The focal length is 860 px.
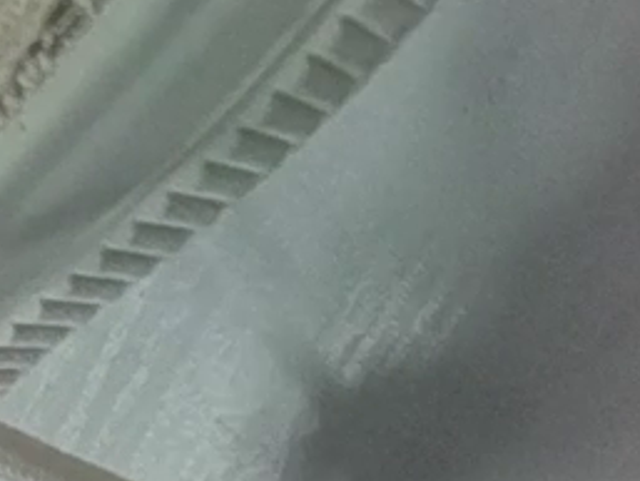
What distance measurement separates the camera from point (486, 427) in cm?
10.2

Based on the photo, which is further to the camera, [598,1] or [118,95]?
[598,1]

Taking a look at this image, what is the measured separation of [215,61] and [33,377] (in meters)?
0.063

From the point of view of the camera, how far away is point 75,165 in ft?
0.235

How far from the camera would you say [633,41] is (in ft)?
0.306

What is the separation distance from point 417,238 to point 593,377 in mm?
27

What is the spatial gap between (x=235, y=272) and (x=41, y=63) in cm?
4.7

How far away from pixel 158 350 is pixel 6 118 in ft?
0.165

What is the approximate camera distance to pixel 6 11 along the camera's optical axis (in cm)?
6.2

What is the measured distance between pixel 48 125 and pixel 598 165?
61 millimetres

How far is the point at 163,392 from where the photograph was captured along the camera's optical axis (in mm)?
110

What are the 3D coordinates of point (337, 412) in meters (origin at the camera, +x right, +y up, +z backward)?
(0.002, -0.021, -0.106)

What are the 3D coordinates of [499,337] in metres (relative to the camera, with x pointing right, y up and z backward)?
(0.021, -0.012, -0.100)

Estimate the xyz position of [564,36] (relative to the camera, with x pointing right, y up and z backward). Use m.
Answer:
(0.029, 0.023, -0.095)

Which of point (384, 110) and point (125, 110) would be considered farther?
point (384, 110)

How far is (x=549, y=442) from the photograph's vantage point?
0.100 metres

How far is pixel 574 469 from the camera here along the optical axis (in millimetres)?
100

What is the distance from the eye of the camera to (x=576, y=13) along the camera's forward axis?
0.309 feet

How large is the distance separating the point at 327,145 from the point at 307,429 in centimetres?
3.5

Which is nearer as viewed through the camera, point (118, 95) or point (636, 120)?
point (118, 95)

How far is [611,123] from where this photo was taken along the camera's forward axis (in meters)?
0.095
